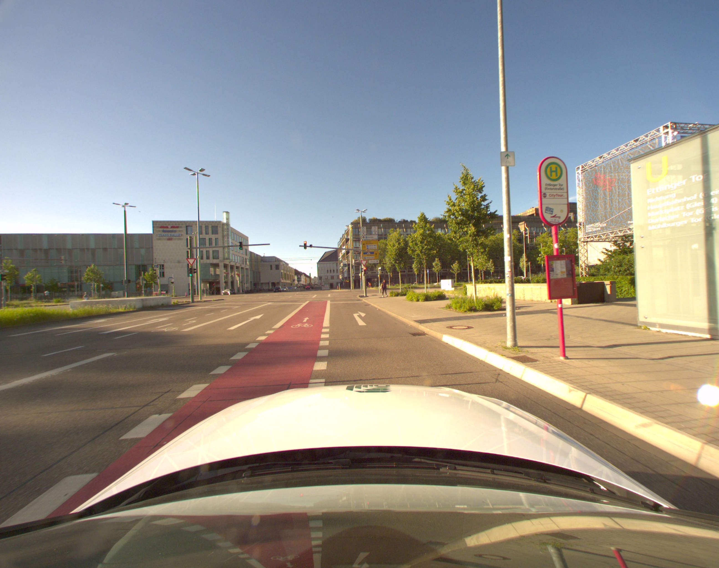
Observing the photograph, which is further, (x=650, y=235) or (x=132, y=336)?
(x=132, y=336)

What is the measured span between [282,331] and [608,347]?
8.39 m

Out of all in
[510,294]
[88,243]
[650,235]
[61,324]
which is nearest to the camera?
[510,294]

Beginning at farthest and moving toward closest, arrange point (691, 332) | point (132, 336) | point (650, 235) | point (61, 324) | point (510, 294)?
point (61, 324)
point (132, 336)
point (650, 235)
point (691, 332)
point (510, 294)

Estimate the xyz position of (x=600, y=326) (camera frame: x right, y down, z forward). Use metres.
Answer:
(6.32, 1.17, 7.22)

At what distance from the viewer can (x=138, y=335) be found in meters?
8.88

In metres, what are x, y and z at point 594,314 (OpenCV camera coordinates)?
(7.90, 1.08, 9.22)

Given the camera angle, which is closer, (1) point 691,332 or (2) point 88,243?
(1) point 691,332

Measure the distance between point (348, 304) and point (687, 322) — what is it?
16.0 metres

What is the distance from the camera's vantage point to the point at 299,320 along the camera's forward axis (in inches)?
461

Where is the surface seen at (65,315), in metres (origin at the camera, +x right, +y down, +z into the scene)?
(-14.24, 1.57, 12.79)

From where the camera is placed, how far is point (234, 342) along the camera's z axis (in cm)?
745

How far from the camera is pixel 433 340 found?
23.6ft

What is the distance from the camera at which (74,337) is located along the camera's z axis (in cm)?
857

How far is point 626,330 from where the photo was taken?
6533 millimetres

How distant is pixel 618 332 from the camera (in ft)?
21.1

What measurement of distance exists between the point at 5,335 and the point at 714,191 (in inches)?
785

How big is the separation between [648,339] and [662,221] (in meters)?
2.79

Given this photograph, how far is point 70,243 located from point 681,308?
10565 cm

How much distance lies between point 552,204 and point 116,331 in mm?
13605

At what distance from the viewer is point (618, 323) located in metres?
7.53

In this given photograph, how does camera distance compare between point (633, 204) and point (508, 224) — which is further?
point (633, 204)

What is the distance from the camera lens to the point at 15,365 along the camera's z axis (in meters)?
5.66
